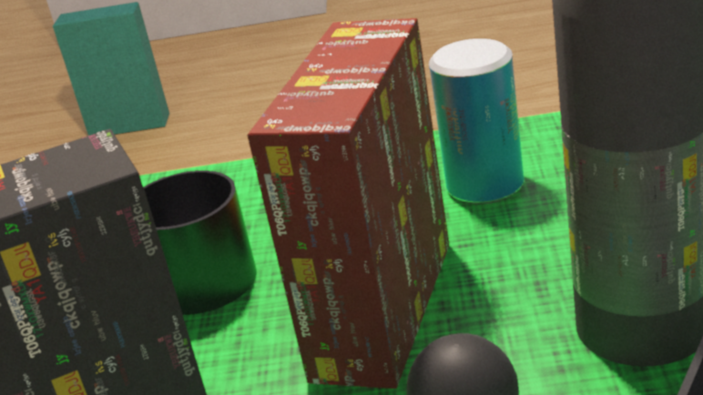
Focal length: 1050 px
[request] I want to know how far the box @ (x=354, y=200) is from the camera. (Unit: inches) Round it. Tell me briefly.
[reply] 24 inches from the camera.
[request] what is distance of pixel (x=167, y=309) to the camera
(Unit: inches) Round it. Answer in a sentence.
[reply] The depth is 22 inches.
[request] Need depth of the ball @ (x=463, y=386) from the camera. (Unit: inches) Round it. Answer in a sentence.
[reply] I'd estimate 23 inches.
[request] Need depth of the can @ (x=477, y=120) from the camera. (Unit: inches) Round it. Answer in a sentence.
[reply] It's roughly 32 inches from the lens.
